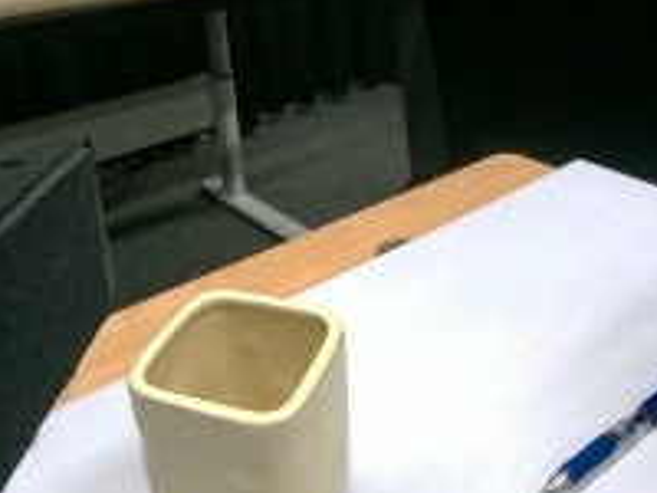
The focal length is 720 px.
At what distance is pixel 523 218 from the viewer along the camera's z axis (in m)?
0.643

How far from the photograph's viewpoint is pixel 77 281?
3.85 inches

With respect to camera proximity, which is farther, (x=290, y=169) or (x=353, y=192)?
(x=290, y=169)

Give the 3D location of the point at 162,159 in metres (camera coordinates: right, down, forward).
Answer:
(-0.550, -0.294, 2.407)

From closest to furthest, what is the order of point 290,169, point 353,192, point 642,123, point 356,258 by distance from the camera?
point 356,258, point 642,123, point 353,192, point 290,169

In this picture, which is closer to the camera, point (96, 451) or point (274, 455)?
point (274, 455)

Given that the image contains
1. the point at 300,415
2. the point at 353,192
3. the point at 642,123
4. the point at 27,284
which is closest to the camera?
the point at 27,284

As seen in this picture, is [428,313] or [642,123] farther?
[642,123]

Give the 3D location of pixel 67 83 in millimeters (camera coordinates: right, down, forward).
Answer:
(-752, -473, 2081)

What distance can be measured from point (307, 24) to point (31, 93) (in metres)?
1.006

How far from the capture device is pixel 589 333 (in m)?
0.497

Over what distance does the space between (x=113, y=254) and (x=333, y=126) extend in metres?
1.043

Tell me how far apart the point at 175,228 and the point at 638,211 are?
61.04 inches

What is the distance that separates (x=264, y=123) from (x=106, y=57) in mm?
668

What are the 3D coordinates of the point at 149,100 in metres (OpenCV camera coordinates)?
(-0.462, -0.381, 1.861)

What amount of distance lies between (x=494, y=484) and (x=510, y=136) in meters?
1.356

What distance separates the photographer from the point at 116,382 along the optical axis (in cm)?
48.3

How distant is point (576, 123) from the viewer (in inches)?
56.84

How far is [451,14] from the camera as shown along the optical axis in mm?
1545

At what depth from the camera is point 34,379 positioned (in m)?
0.087

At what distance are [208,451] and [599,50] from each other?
126.4 cm

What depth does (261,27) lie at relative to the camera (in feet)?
8.019

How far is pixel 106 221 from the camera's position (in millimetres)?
2082
